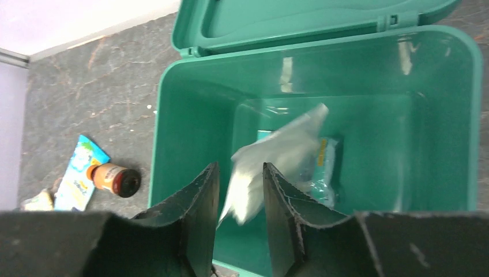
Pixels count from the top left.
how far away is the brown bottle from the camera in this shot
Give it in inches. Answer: In this image, the depth of the brown bottle is roughly 14.6 inches.
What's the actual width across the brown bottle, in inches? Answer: Edge to edge, the brown bottle spans 1.5 inches.
